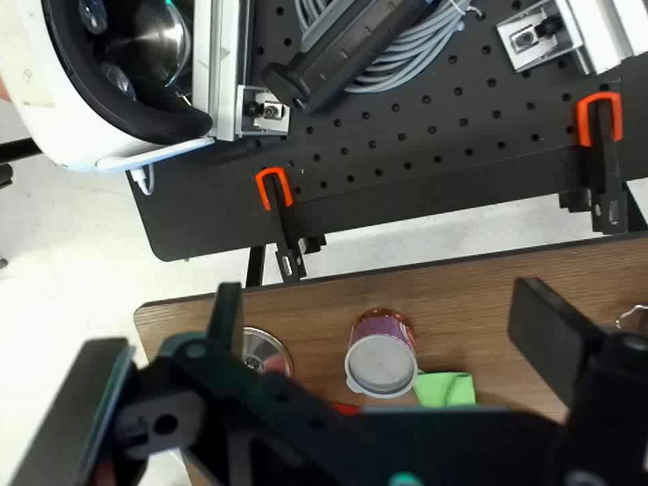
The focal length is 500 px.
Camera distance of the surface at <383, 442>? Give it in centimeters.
Around 8.3 cm
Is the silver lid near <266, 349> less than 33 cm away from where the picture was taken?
No
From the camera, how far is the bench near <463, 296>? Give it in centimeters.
Around 48.9 cm
